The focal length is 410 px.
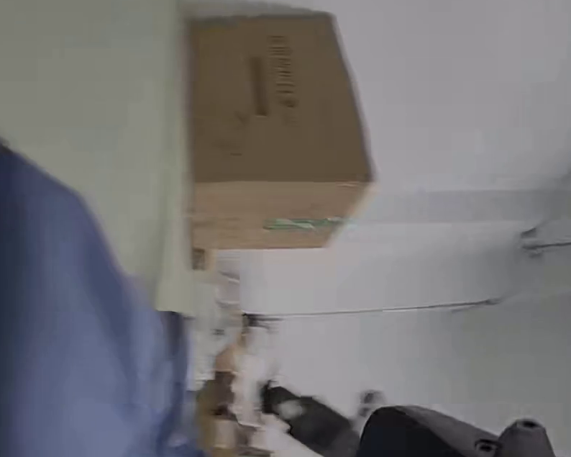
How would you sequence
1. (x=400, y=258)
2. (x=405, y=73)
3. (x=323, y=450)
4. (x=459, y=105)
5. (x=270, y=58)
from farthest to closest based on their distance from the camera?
(x=400, y=258) → (x=459, y=105) → (x=405, y=73) → (x=270, y=58) → (x=323, y=450)

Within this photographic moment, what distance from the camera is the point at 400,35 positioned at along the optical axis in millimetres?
1355

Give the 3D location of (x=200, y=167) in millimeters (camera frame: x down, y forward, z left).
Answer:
(-152, 995, 207)

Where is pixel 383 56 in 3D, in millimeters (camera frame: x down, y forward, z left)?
(-612, 1443, -398)

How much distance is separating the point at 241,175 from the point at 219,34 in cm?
50.1

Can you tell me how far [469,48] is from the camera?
1415mm

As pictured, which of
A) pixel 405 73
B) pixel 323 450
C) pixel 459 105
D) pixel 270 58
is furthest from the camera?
pixel 459 105

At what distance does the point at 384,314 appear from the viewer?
12.552ft

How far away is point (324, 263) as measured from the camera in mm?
3119

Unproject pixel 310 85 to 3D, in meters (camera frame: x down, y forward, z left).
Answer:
(-0.401, 1.146, -0.088)

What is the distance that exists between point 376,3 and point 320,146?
0.57 m

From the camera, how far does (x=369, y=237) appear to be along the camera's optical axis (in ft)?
9.38

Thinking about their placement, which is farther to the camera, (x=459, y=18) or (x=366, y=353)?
(x=366, y=353)

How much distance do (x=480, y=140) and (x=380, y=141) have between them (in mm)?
589

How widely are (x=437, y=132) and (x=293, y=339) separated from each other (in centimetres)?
228.5

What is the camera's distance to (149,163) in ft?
1.33

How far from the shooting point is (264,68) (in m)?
1.14

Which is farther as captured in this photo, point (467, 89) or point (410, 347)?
point (410, 347)

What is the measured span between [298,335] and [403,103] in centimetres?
243.5

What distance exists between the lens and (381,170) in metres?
2.13

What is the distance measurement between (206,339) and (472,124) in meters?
1.61

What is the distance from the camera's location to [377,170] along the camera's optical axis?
2134 millimetres

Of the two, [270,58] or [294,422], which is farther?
[270,58]
